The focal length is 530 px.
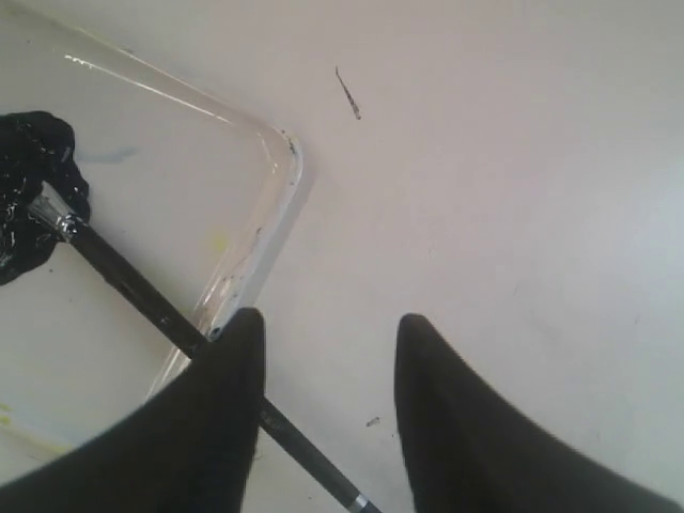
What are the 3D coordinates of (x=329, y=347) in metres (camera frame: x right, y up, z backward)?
(-0.006, -0.063, -0.287)

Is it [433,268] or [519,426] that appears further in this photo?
[433,268]

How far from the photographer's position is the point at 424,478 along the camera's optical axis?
0.095m

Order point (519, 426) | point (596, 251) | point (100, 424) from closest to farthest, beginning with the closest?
1. point (519, 426)
2. point (100, 424)
3. point (596, 251)

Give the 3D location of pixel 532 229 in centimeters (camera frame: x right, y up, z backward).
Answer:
(11.6, 0.2, -31.9)

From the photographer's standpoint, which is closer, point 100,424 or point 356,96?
point 100,424

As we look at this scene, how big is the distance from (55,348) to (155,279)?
59 millimetres

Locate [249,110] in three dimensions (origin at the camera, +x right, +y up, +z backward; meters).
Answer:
(-0.056, 0.075, -0.322)

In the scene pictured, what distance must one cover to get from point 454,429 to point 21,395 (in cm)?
26.3

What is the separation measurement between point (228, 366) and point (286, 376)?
0.200m

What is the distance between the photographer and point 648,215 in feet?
1.077

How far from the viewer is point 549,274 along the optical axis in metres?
0.311

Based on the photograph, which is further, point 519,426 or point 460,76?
point 460,76

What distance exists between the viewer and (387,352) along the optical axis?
0.289 meters

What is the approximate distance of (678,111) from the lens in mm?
352

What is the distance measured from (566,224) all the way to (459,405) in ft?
0.884

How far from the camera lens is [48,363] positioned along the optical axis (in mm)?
271

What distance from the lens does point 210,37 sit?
0.334m

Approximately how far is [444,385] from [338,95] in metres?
0.269

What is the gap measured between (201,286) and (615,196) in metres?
0.255

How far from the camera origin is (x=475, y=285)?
1.000 ft

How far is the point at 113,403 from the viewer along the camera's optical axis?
10.57 inches

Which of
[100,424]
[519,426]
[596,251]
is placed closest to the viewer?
[519,426]
